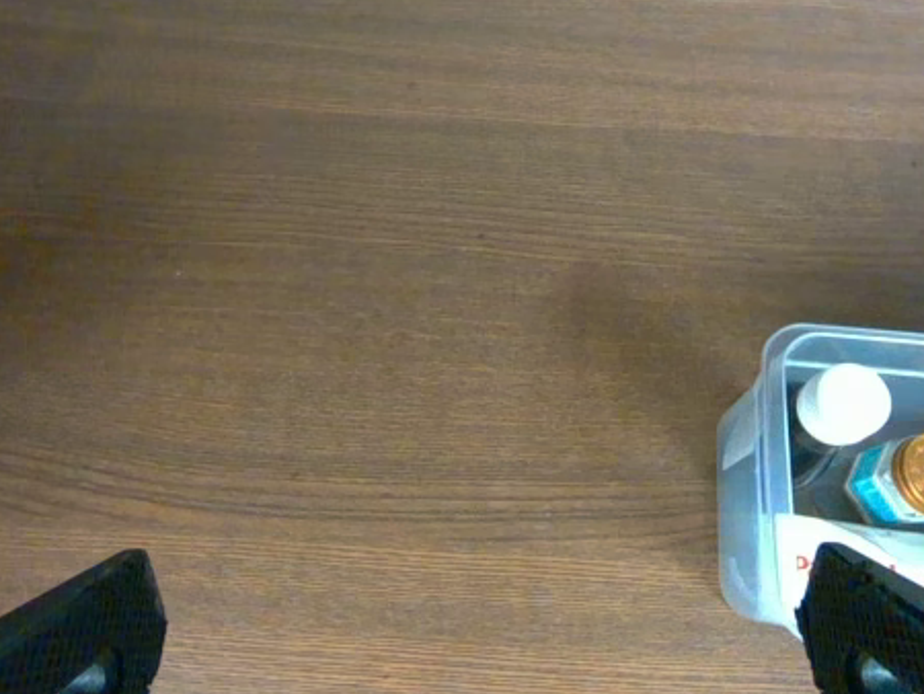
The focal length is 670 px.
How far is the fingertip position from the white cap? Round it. Estimated at 22 cm.
